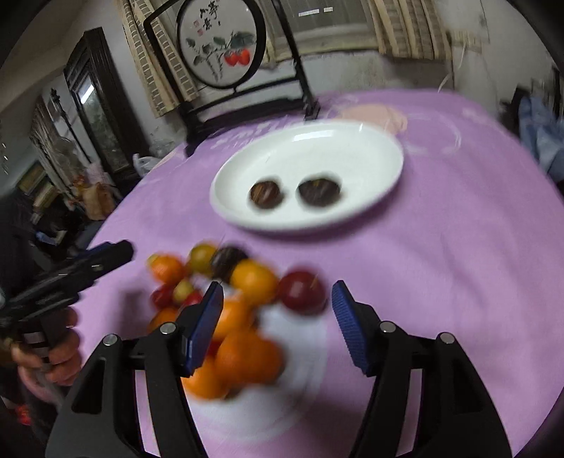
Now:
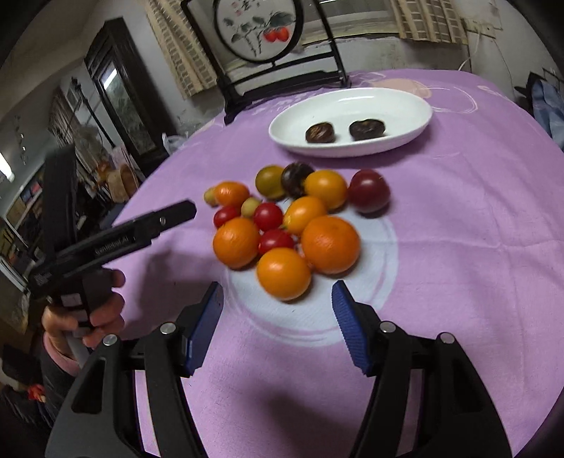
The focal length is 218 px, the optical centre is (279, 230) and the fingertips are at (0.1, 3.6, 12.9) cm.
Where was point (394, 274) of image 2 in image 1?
[318, 389]
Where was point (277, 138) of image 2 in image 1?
[217, 201]
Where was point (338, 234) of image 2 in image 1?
[252, 356]
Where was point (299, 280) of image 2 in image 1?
[216, 393]
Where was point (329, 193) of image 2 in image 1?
[256, 292]
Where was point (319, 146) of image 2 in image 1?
[259, 218]
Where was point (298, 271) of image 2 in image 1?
[213, 386]
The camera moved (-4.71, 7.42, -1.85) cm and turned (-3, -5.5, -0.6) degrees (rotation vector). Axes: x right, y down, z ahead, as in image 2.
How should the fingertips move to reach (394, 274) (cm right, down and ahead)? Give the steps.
Match in image 1: (318, 389)
Lens distortion: too large to triangulate
Estimated depth ≈ 14.1 cm
Right of the camera ≈ 8.4 cm
Down from the camera ≈ 3.2 cm
From the fingertips = (right, down, depth) − fingertips = (8.4, 3.2, 14.1) − (0.1, 3.6, 12.9) = (8.3, -0.4, 1.2) cm
Between the fingers? no
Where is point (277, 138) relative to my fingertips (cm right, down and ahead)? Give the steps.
Match in image 1: (217, 201)
Lens distortion: too large to triangulate
Estimated depth ≈ 29.9 cm
Right of the camera ≈ -0.3 cm
Down from the camera ≈ -13.5 cm
From the fingertips = (right, down, depth) − fingertips = (-0.3, -13.5, 29.9) − (0.1, 3.6, 12.9) = (-0.4, -17.1, 17.0) cm
Between the fingers? no
